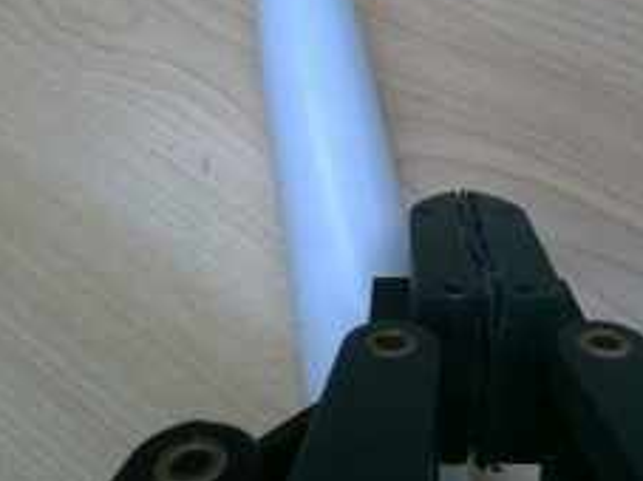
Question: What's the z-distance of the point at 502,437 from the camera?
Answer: 3.0 inches

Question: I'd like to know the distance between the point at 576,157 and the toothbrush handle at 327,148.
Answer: 2.2 inches

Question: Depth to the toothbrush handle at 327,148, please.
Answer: 5.0 inches

